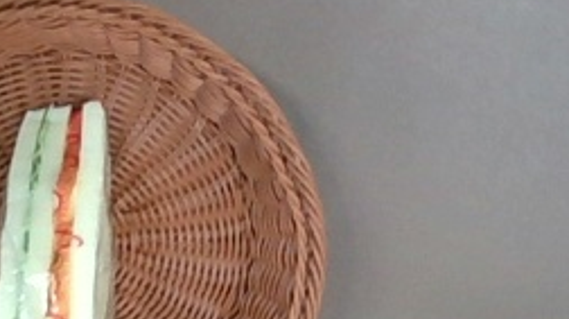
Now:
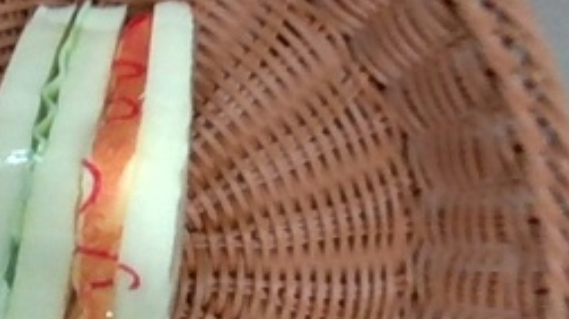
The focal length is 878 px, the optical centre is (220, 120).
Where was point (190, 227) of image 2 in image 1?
[122, 211]
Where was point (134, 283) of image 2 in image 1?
[80, 243]
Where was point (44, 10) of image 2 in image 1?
[30, 113]
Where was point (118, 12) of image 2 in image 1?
[67, 109]
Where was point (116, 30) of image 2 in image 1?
[66, 120]
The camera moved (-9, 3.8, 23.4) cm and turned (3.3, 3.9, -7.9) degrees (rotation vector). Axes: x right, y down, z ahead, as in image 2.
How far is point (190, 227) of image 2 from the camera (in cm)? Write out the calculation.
Same point in image 1: (122, 211)
Lens distortion: small
Corrected for the turn = (122, 211) rotated by (-3.3, -3.9, 7.9) degrees = (45, 245)
Shift in x = 45 - 190 = -145 px
Pixels from centre = 45 - 220 = -175 px
Depth = (focal length * move right - pixels from centre * move ahead) / shift = (878 * (-9) - (-175) * 23.4) / (-145) = (-7902 - (-4095)) / (-145) = -3807 / (-145) = 26.3 cm
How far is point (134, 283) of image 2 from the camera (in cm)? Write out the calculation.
Same point in image 1: (80, 243)
Lens distortion: small
Corrected for the turn = (80, 243) rotated by (-3.3, -3.9, 7.9) degrees = (-3, 272)
Shift in x = -3 - 134 = -137 px
Pixels from centre = -3 - 220 = -223 px
Depth = (focal length * move right - pixels from centre * move ahead) / shift = (878 * (-9) - (-223) * 23.4) / (-137) = (-7902 - (-5218.2)) / (-137) = -2683.8 / (-137) = 19.6 cm
